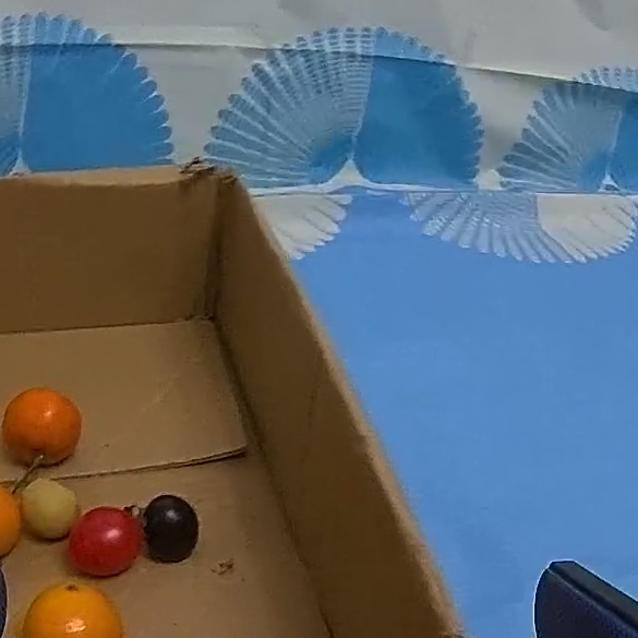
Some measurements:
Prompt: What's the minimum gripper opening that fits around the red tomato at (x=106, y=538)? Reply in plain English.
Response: To fit around the red tomato at (x=106, y=538), the fingers should spread 3.2 cm.

